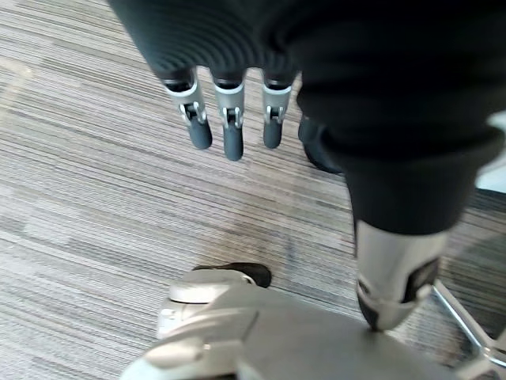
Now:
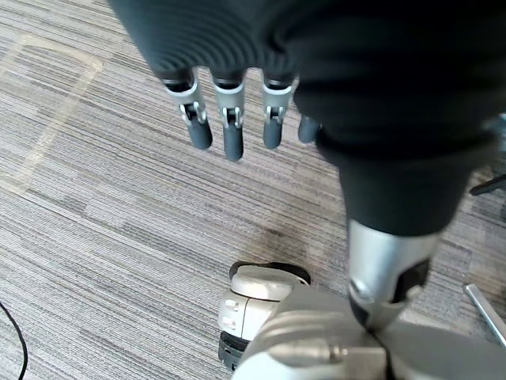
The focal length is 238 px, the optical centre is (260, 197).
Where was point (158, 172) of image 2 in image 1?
[102, 181]
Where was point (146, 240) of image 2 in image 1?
[95, 255]
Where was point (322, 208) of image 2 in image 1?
[278, 203]
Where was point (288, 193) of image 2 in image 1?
[243, 192]
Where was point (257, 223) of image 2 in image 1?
[214, 225]
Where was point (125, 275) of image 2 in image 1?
[76, 295]
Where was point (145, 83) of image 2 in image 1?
[81, 88]
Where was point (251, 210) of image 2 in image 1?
[207, 213]
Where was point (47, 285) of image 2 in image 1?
out of view
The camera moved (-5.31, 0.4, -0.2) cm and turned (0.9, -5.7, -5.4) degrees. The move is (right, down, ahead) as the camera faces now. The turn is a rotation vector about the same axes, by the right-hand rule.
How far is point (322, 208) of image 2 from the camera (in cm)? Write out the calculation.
Same point in image 1: (278, 203)
Lens distortion: small
With the camera's turn undone = (278, 203) rotated by (-0.9, 5.7, 5.4) degrees = (301, 210)
Shift in x = 301 − 322 = -21 px
Pixels from centre = 301 − 260 = 41 px
Depth = (focal length × move right − pixels from centre × move ahead) / shift = (238 × (-5.31) − 41 × (-0.2)) / (-21) = (-1263.78 − (-8.2)) / (-21) = -1255.58 / (-21) = 59.8 cm
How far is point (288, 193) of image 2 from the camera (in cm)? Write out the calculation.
Same point in image 1: (243, 192)
Lens distortion: small
With the camera's turn undone = (243, 192) rotated by (-0.9, 5.7, 5.4) degrees = (267, 195)
Shift in x = 267 − 288 = -21 px
Pixels from centre = 267 − 260 = 7 px
Depth = (focal length × move right − pixels from centre × move ahead) / shift = (238 × (-5.31) − 7 × (-0.2)) / (-21) = (-1263.78 − (-1.4)) / (-21) = -1262.38 / (-21) = 60.1 cm
